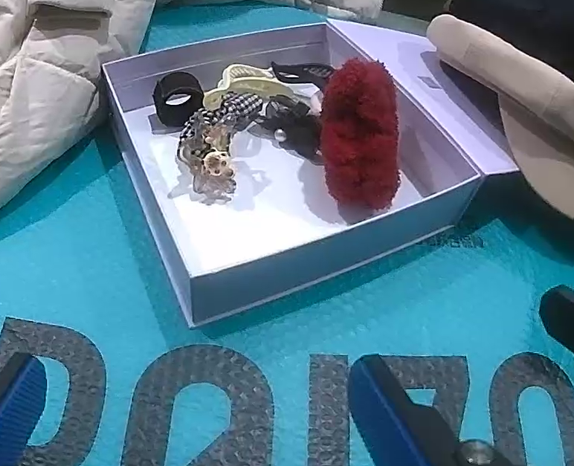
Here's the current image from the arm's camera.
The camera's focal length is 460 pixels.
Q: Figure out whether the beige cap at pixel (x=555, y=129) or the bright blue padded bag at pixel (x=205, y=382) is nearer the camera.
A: The bright blue padded bag
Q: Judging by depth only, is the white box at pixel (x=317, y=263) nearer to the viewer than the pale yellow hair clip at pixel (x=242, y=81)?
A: Yes
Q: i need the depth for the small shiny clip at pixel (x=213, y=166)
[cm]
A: About 32.4 cm
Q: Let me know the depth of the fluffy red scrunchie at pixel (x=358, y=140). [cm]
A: About 32.5 cm
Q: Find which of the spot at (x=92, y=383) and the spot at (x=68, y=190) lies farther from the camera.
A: The spot at (x=68, y=190)
